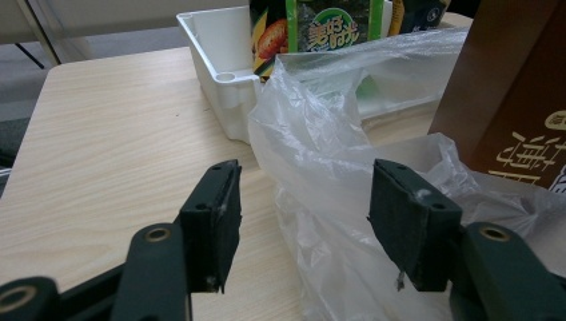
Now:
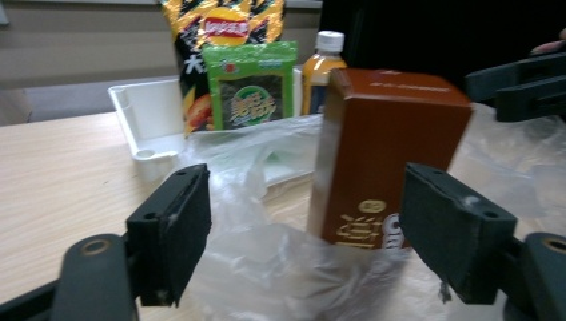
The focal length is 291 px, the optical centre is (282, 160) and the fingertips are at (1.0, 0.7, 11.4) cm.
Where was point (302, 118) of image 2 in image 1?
[413, 35]
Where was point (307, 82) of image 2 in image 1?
[400, 3]
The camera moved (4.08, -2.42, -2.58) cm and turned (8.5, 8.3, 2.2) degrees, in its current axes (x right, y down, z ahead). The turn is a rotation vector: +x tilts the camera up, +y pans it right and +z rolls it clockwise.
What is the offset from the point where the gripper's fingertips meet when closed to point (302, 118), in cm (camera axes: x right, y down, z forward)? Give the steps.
In image 1: (413, 35)
Lens distortion: small
With the camera's turn undone = (413, 35) rotated by (-8.5, -8.3, -2.2) degrees = (356, 85)
Disparity in x = 356 - 302 = 54 px
Pixels from centre = 356 - 282 = 74 px
Depth = (focal length * move right - pixels from centre * move ahead) / disparity = (291 * 4.08 - 74 * (-2.58)) / 54 = (1187.28 - (-190.92)) / 54 = 1378.2 / 54 = 25.5 cm
Right of the camera = (x - centre x) * depth / focal length = (302 - 282) * 25.5 / 291 = 1.8 cm
Down from the camera = (y - centre y) * depth / focal length = (118 - 160) * 25.5 / 291 = -3.7 cm
Offset = (right, down, depth) - fingertips = (1.8, -3.7, 25.5) - (1.0, 0.7, 11.4) = (0.8, -4.4, 14.1) cm
Between the fingers? no
